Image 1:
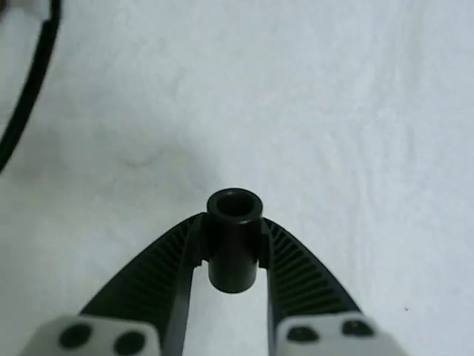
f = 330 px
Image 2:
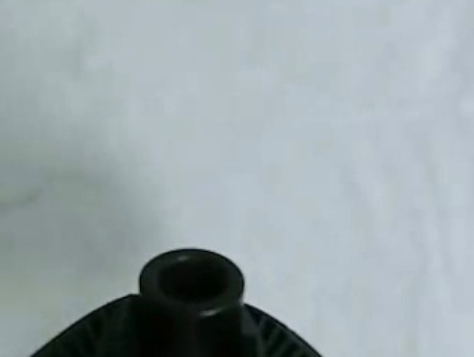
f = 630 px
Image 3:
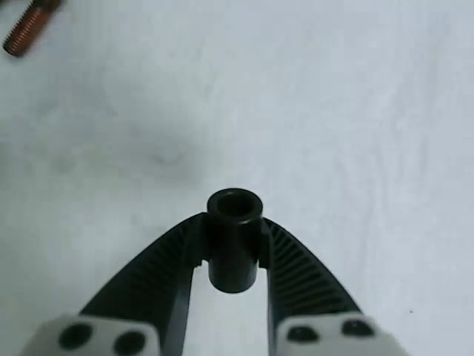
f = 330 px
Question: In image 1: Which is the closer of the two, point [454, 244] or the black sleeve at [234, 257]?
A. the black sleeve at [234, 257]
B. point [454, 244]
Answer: A. the black sleeve at [234, 257]

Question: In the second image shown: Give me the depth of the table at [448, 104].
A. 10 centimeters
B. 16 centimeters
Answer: B. 16 centimeters

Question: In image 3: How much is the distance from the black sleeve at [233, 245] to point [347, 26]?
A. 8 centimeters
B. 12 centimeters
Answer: B. 12 centimeters

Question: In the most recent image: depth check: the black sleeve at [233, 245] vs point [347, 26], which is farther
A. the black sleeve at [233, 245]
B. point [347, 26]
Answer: B. point [347, 26]

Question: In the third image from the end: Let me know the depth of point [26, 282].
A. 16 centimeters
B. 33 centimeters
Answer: A. 16 centimeters

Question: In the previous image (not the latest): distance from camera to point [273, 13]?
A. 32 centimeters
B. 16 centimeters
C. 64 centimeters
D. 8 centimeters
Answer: B. 16 centimeters

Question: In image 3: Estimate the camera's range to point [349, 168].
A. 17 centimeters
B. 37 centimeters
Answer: A. 17 centimeters

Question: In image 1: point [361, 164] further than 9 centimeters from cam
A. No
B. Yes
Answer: B. Yes

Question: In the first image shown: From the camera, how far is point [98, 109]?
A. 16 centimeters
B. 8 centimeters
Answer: A. 16 centimeters

